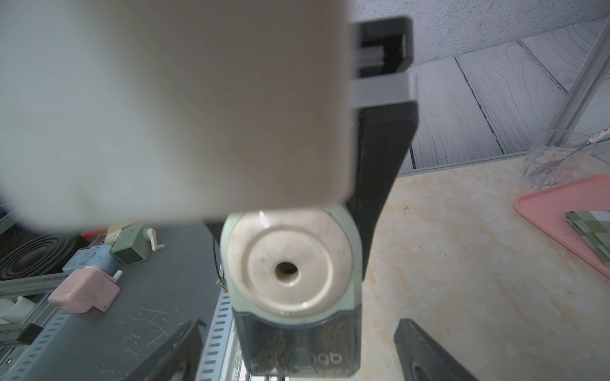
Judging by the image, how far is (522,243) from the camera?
364 mm

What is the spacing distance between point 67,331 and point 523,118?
3.594 ft

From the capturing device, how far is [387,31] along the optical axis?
72 millimetres

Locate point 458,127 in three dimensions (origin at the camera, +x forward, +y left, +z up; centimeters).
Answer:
(54.1, -40.0, 17.9)

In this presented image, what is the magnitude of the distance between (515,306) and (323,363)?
36.8cm

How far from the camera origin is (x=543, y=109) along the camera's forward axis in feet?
1.676

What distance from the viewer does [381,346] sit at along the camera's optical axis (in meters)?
0.300

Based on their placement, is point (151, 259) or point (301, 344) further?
point (151, 259)

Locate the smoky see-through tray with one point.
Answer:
(297, 346)

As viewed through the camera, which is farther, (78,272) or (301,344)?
(78,272)

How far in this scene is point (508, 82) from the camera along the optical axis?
1.597ft

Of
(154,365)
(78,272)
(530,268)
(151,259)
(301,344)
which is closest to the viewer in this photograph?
(154,365)

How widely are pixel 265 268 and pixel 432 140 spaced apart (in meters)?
0.628

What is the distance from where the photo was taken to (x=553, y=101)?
50.0 cm

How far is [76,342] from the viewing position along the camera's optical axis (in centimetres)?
39.6

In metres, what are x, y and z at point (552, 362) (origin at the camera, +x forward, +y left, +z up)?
(0.257, -0.304, -0.179)

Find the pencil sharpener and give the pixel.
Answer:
(289,264)

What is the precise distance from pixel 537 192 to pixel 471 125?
7.89 inches

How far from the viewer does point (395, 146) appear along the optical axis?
7.8cm
